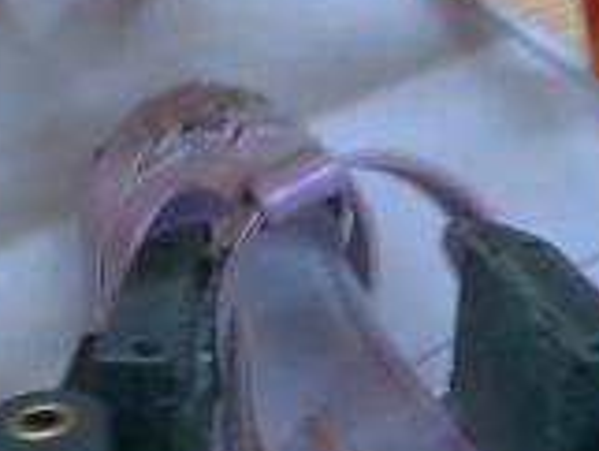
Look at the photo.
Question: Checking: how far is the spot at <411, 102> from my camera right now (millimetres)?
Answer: 277 millimeters

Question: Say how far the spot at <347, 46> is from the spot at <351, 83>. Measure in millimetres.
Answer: 22 millimeters

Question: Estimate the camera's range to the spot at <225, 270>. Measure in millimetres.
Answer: 108 millimeters

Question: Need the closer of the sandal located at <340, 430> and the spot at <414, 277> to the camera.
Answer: The sandal located at <340, 430>

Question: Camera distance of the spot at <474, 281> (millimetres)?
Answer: 101 millimeters

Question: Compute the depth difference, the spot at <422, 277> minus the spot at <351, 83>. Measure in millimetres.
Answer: -61 millimeters

